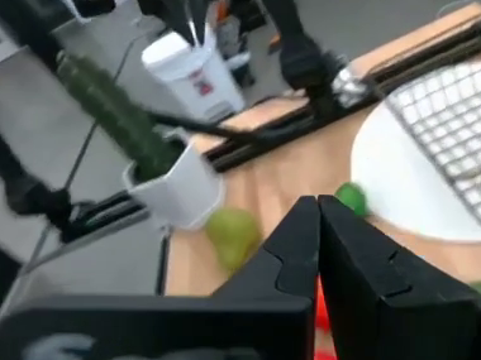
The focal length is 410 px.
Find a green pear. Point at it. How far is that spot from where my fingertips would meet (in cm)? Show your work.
Where the fingertips would meet: at (314, 211), depth ≈ 10.9 cm
Green pear: at (232, 226), depth ≈ 60.8 cm
Forward = object depth − fingertip depth = 60.8 − 10.9 = 49.9 cm
Right of the fingertips ≈ -7.3 cm
Down from the fingertips ≈ 10.8 cm
Distance = √(forward² + right² + down²) = √(49.9² + (-7.3)² + 10.8²) = 51.6 cm
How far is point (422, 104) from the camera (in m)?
0.712
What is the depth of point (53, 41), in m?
0.624
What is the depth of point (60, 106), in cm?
422.8
